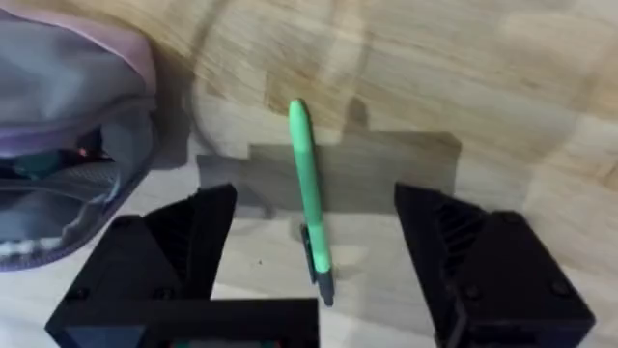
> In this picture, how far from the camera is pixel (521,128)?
18.3 cm
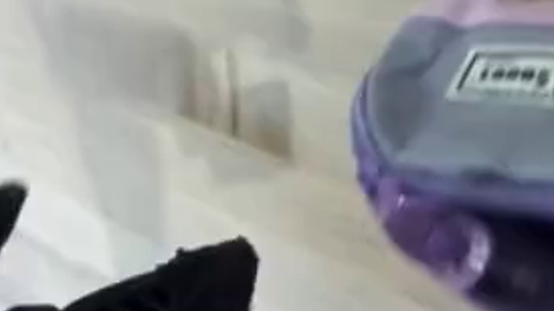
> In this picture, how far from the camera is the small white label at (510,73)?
22.2 cm
